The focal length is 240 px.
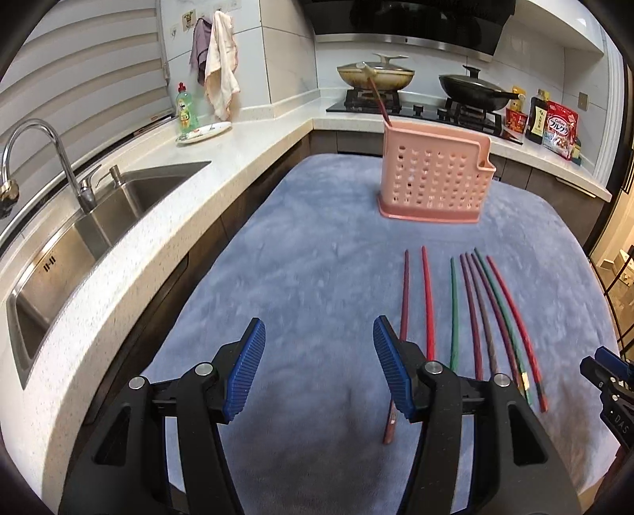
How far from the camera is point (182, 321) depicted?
0.834ft

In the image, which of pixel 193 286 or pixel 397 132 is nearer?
pixel 397 132

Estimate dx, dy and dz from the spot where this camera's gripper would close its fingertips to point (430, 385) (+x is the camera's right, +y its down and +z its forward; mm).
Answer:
(37, 7, -66)

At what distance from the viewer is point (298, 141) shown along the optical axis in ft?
2.108

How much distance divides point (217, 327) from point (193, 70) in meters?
0.953

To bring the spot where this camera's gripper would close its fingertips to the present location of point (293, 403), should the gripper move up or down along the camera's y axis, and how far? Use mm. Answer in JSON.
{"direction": "down", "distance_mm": 97}

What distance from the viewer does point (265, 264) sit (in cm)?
31.5

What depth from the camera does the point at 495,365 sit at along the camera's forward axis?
0.188 meters

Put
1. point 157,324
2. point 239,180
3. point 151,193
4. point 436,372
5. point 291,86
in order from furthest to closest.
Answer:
point 291,86, point 151,193, point 239,180, point 157,324, point 436,372

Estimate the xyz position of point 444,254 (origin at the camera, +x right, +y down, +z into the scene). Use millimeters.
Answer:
(179, -4, 312)

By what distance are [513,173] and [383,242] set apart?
70.4 cm

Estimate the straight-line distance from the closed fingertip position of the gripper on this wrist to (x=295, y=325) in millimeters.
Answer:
127

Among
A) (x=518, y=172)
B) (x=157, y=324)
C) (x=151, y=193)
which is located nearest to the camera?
(x=157, y=324)

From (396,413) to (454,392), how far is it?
15.6 cm

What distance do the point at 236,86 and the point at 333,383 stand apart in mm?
859

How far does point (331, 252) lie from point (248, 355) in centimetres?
24.1

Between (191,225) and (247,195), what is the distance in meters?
0.171

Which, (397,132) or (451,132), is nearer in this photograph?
(397,132)

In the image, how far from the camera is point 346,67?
0.724 metres

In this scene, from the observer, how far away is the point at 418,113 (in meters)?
0.718

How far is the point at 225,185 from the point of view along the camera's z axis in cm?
37.8

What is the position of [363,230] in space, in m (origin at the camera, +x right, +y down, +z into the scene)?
(0.068, -0.040, 0.356)

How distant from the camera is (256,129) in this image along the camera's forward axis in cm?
64.8

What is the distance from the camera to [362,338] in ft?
0.769

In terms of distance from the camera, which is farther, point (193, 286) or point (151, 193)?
point (151, 193)

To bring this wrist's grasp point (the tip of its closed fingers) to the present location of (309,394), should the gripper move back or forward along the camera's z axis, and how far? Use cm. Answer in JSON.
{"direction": "forward", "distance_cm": 6.6}

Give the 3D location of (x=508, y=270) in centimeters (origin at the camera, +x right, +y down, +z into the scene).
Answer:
(28.5, 2.0, 28.1)
